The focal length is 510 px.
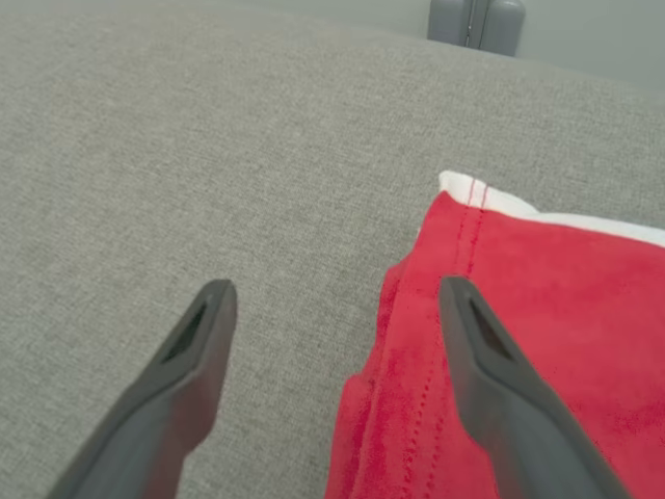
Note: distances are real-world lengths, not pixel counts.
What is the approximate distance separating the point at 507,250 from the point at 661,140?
0.505ft

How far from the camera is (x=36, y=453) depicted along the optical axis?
0.173 m

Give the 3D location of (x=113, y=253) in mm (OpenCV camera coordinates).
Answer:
(-95, 2, 219)

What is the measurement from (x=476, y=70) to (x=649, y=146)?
0.100 meters

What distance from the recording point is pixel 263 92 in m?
0.281

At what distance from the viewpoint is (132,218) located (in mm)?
230

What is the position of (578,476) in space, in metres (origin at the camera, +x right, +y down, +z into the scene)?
(0.031, 0.028, 0.064)

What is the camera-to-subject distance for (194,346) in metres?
0.087

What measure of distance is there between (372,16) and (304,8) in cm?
9.5

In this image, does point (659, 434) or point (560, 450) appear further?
point (659, 434)

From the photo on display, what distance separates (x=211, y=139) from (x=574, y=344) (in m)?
0.192

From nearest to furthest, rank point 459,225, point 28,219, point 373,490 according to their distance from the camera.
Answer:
point 373,490
point 459,225
point 28,219

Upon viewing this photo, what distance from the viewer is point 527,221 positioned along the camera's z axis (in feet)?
0.531

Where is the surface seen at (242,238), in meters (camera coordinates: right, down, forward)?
(-0.039, -0.005, 0.220)

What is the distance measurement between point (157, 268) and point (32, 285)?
0.178 feet

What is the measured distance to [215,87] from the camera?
285mm

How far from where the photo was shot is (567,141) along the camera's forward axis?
0.250m

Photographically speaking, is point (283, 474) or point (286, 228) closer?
point (283, 474)

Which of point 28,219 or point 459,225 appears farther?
point 28,219

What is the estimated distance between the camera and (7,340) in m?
0.198

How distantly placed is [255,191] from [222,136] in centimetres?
4.4

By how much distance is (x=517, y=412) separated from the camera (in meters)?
0.074

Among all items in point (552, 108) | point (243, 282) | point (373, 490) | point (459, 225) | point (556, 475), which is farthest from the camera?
point (552, 108)
